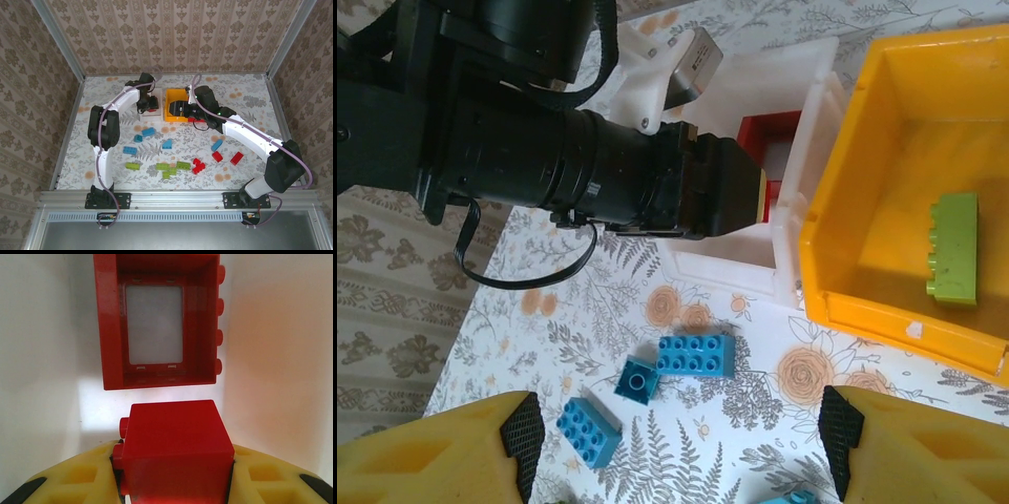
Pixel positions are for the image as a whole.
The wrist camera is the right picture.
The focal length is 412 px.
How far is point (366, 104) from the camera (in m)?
0.14
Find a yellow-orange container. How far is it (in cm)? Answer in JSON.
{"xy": [841, 232], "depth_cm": 26.1}
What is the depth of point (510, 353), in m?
0.51
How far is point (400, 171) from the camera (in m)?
0.15
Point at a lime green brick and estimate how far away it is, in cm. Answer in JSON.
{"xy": [954, 249], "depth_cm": 23.2}
